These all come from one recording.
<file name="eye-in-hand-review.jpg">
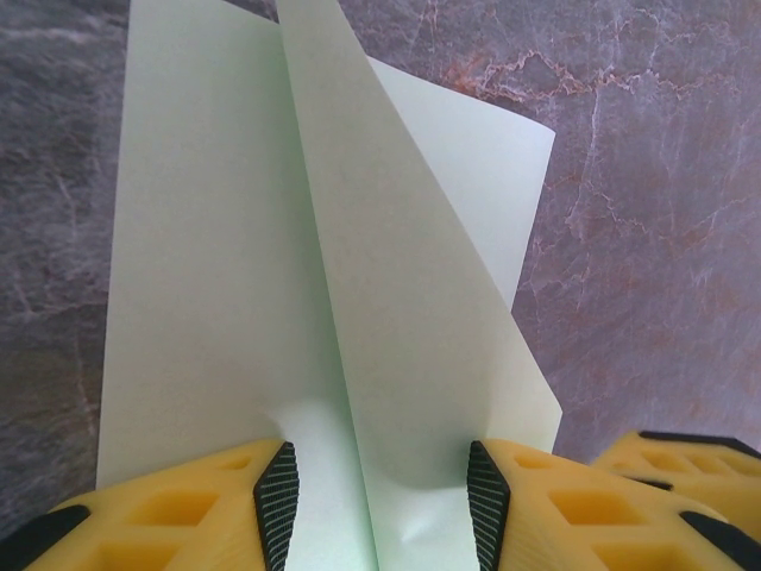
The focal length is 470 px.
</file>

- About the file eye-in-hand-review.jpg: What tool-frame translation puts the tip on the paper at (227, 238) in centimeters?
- 2.5 centimeters left, then 4.6 centimeters up, then 0.3 centimeters forward
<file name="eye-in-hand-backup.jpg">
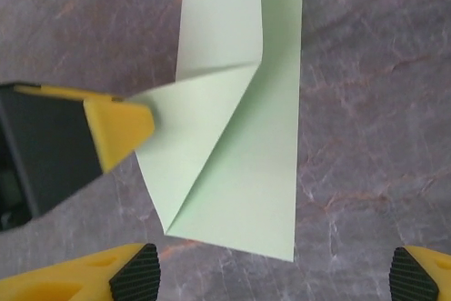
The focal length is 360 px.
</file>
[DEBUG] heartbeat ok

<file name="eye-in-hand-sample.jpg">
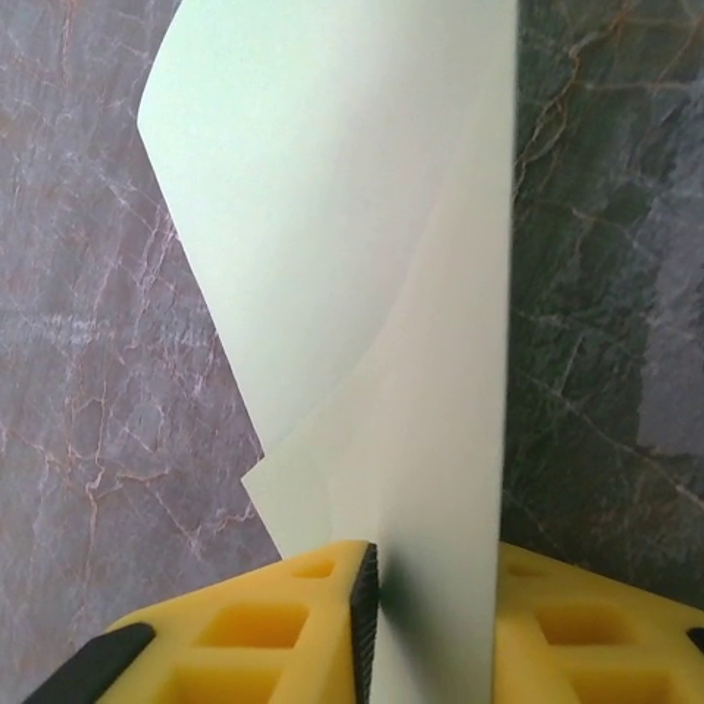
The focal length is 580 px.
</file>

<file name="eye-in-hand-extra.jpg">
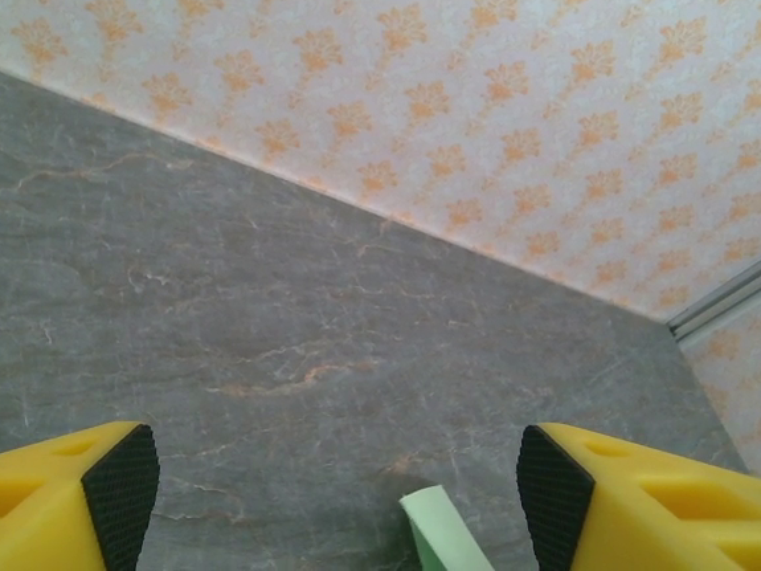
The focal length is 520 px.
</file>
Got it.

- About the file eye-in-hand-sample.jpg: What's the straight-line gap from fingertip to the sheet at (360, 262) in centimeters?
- 5.4 centimeters
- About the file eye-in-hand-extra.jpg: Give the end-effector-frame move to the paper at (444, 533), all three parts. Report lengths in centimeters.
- 8.7 centimeters right, then 31.5 centimeters down, then 21.2 centimeters forward
